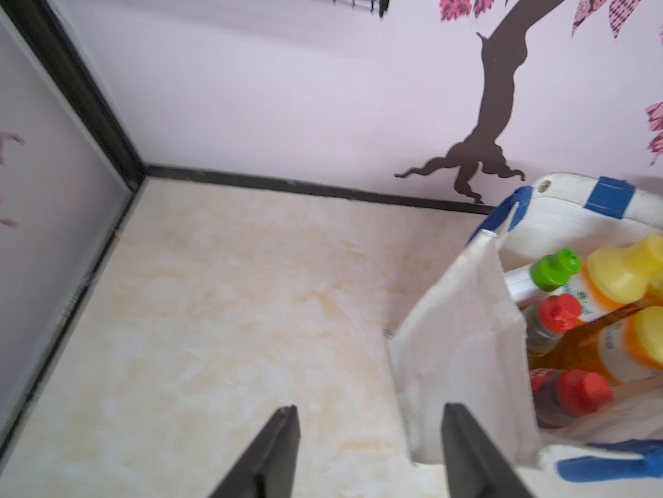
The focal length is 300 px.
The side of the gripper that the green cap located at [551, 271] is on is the right.
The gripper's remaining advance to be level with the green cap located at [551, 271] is eighteen centimetres.
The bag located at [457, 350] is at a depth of twenty-six centimetres.
